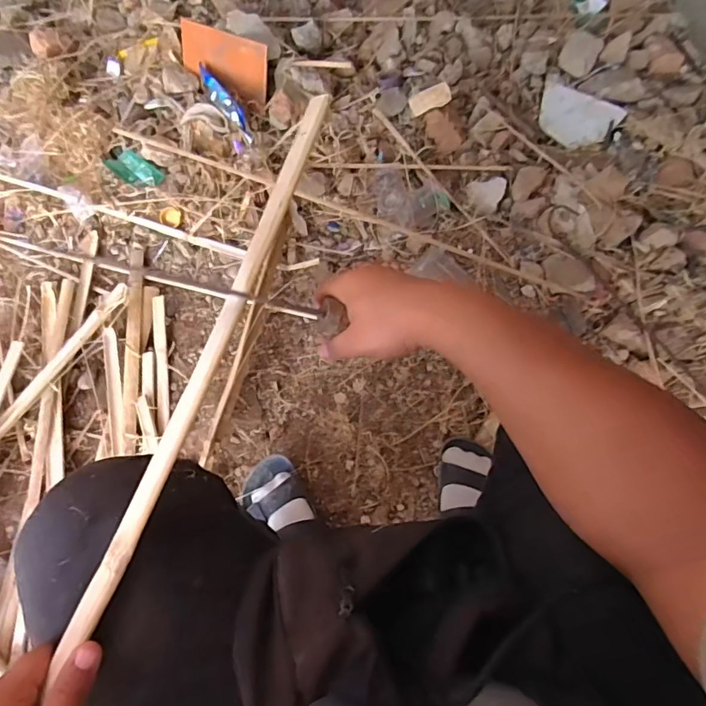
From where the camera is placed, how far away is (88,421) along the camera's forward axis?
32.76 inches

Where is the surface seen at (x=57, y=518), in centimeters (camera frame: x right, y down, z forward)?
(-23.2, 13.0, 36.7)

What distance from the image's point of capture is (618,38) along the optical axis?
1042 millimetres

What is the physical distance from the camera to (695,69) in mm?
1021

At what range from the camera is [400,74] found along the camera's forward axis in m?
1.017

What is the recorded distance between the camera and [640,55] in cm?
102.0

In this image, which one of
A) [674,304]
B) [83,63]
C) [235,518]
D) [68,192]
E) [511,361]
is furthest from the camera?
[83,63]

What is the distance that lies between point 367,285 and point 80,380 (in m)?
0.671

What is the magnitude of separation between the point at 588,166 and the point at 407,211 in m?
0.374

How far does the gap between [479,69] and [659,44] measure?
1.247 ft

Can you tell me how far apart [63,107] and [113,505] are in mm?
933

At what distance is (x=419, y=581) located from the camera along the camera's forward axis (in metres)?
0.351

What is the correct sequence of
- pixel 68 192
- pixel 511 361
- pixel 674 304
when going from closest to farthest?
1. pixel 511 361
2. pixel 674 304
3. pixel 68 192

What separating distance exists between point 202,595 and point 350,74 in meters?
0.997

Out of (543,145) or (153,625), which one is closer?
(153,625)

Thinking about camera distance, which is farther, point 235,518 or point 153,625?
point 235,518

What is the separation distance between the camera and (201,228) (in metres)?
0.905

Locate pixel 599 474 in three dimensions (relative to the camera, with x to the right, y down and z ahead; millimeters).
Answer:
(151, 75, 296)

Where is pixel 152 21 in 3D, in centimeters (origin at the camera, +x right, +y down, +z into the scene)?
(-45.3, -74.8, 106.2)

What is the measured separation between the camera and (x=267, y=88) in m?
0.947

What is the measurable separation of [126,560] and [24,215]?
2.852 ft

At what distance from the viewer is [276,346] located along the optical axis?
2.823 ft

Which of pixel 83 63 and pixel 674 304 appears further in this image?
pixel 83 63
